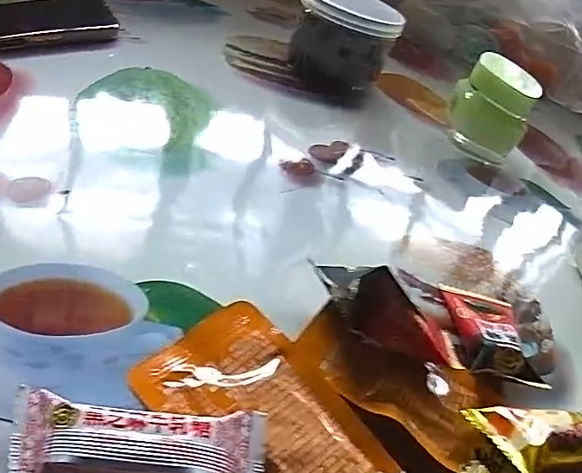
Depth reading at the pink-and-white wrapped wafer packet @ (140, 448)? 12.8 cm.
Depth reading at pixel (18, 464)? 12.5 cm.
Depth reading at pixel (309, 337)? 19.0 cm.
Depth reading at pixel (104, 460)? 12.4 cm.
Depth reading at pixel (176, 365)? 16.9 cm.
Depth reading at pixel (311, 139)? 30.1 cm.
Estimate the camera's range to pixel (347, 414). 16.9 cm.
